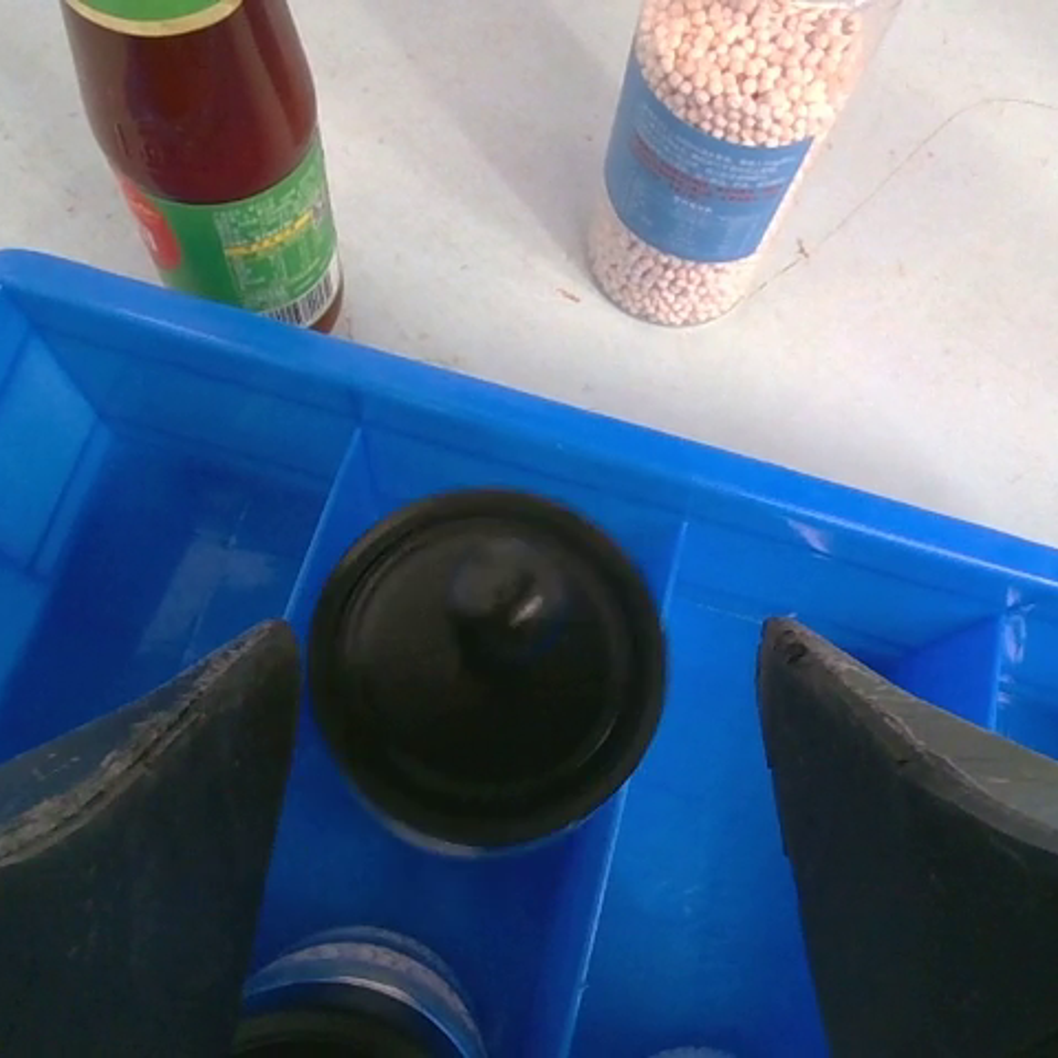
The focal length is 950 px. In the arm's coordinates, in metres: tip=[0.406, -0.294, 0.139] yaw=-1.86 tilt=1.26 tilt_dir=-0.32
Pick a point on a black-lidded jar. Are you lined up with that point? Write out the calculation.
Black-lidded jar: at (483, 649)
Where the gripper would land, going straight down: (524, 655)
Error right in the image ≈ -0.007 m
Error up in the image ≈ 0.001 m
Image right, in the arm's axes = (cos(yaw), sin(yaw)) = (cos(-1.86), sin(-1.86)) = (-0.285, -0.958)
Image up, in the arm's axes = (-sin(yaw), cos(yaw)) = (0.958, -0.285)
Move = error right × image right + error up × image up = -0.007 × (-0.285, -0.958) + 0.001 × (0.958, -0.285) = (0.003, 0.006) m
New position = tip + move = (0.406, -0.294) + (0.003, 0.006) = (0.409, -0.288) m
Distance to move = √(0.003² + 0.006²) = 0.007 m
Lined up (within 0.02 m)? 0.007 < 0.02, so yes
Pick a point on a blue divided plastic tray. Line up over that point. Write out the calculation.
Blue divided plastic tray: at (126, 461)
Where the gripper would land, going straight down: (524, 655)
Error right in the image ≈ -0.108 m
Error up in the image ≈ 0.082 m
Image right, in the arm's axes = (cos(yaw), sin(yaw)) = (cos(-1.86), sin(-1.86)) = (-0.285, -0.958)
Image up, in the arm's axes = (-sin(yaw), cos(yaw)) = (0.958, -0.285)
Move = error right × image right + error up × image up = -0.108 × (-0.285, -0.958) + 0.082 × (0.958, -0.285) = (0.109, 0.080) m
New position = tip + move = (0.406, -0.294) + (0.109, 0.080) = (0.515, -0.214) m
Distance to move = √(0.109² + 0.080²) = 0.135 m
Lined up to begin with (within 0.02 m)? 0.135 ≥ 0.02, so no
